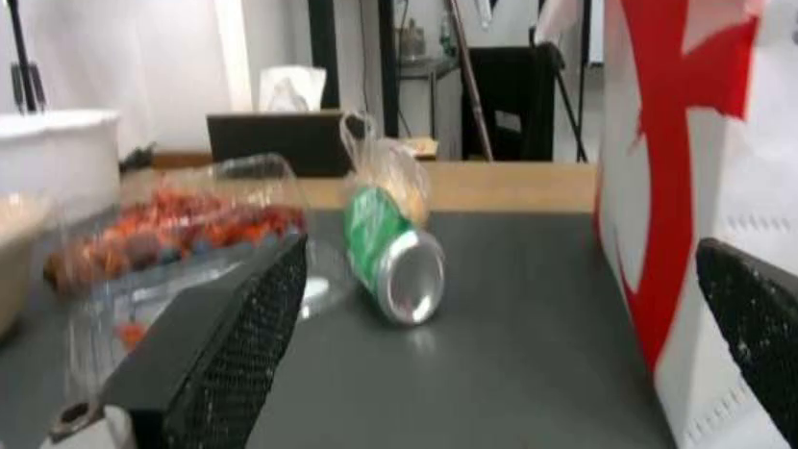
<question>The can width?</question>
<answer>6 centimetres</answer>
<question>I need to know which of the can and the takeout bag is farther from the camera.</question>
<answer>The can</answer>
